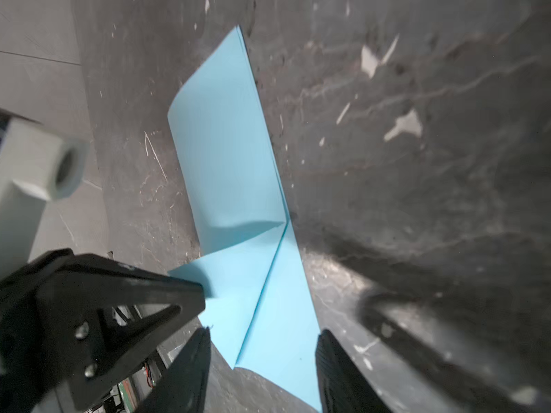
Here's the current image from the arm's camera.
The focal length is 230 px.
Relative to the camera, the point at (429, 99) sits at a depth of 72 mm.
Seen from the camera, the point at (377, 256) lies at a depth of 92 mm.
From the lens, the point at (495, 388) is about 74 mm away.
In this image, the depth of the point at (418, 104) is roughly 74 mm.
